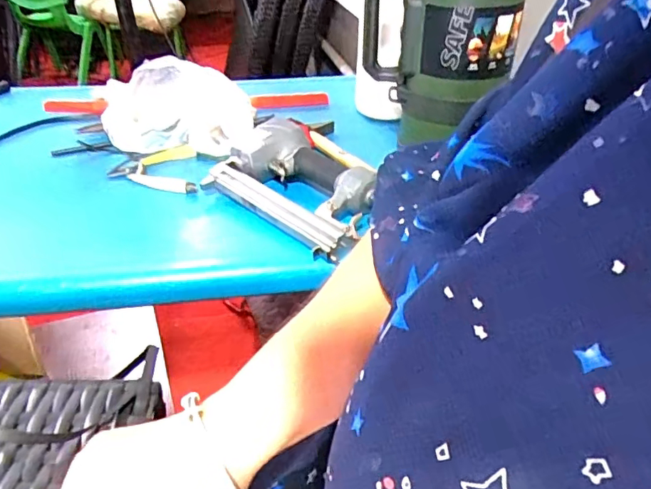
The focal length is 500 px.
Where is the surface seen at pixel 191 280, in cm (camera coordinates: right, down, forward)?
(-14.1, 3.8, 52.9)

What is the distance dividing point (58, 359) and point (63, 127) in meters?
0.52

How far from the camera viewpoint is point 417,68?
654 millimetres

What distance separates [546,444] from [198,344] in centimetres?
106.2

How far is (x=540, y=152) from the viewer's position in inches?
7.09

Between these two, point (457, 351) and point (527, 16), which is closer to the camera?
point (457, 351)

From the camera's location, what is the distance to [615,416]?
12.2 centimetres

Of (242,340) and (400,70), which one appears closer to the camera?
(400,70)

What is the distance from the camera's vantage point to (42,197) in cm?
68.3

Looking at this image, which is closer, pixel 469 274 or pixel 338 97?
pixel 469 274

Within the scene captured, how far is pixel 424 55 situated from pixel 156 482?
564 millimetres

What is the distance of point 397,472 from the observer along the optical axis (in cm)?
15.2

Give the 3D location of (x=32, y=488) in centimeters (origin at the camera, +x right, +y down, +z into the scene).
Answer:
(-17.7, 14.7, 30.1)

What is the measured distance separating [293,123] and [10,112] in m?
0.51

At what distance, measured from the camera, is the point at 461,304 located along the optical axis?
0.16 meters

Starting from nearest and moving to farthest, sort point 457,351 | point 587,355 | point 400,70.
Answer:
point 587,355
point 457,351
point 400,70

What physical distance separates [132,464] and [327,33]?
2.07m

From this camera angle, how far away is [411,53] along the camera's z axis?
65.6cm

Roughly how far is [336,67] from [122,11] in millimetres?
1321

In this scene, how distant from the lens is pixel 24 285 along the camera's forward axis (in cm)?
49.6

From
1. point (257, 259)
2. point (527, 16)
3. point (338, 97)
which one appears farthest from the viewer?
point (338, 97)

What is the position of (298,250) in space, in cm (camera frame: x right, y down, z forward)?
(-2.9, 0.6, 55.0)

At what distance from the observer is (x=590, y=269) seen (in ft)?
0.46
